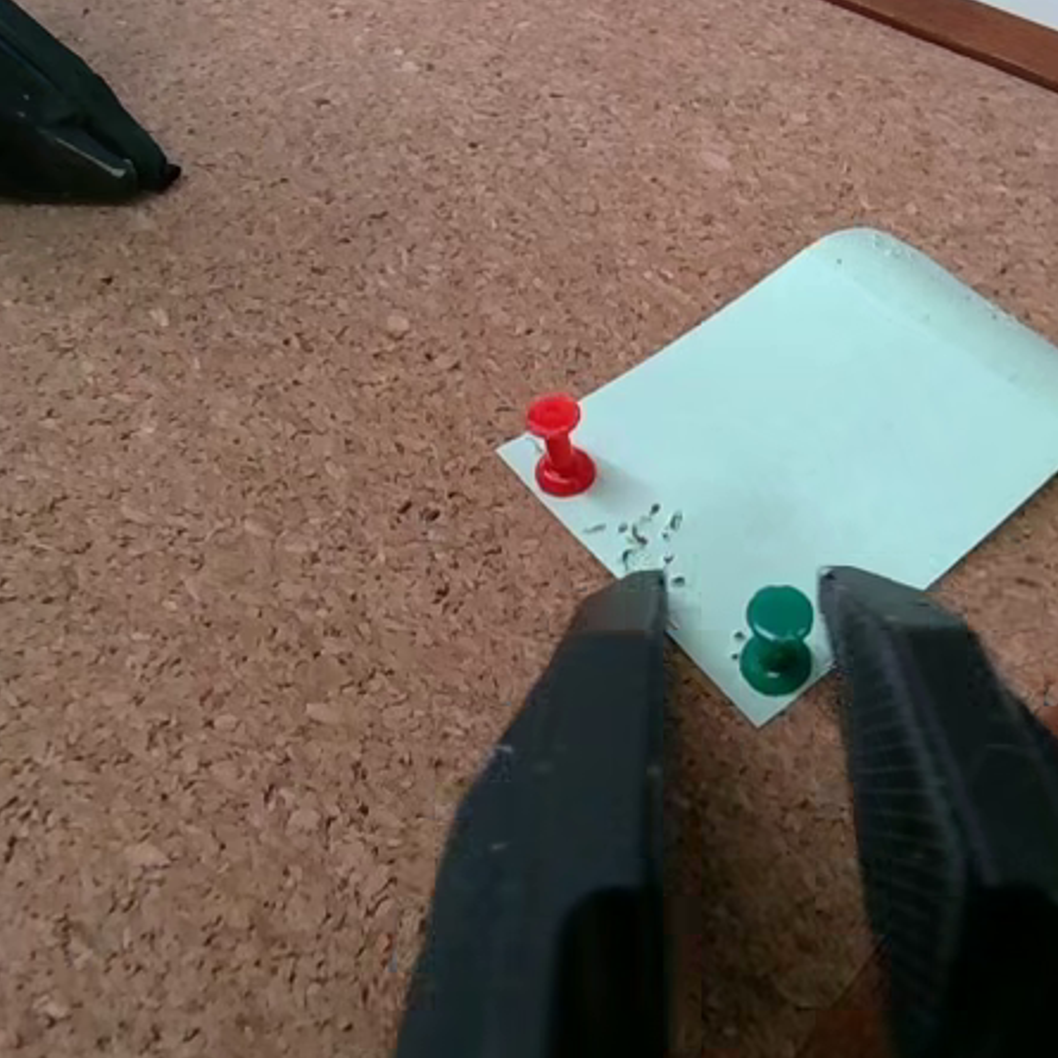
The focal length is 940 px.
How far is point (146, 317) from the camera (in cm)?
13.8
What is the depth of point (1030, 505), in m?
0.117
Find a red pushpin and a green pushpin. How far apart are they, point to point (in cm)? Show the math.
Red pushpin: pixel (564, 469), depth ≈ 11.7 cm
Green pushpin: pixel (776, 657), depth ≈ 10.0 cm
Gap in the image plane ≈ 3.2 cm
Depth gap = 11.7 − 10.0 = 1.7 cm
Straight-line distance = √(gap in the image plane² + depth gap²) = √(3.2² + 1.7²) = 3.6 cm
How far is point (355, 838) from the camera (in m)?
0.092
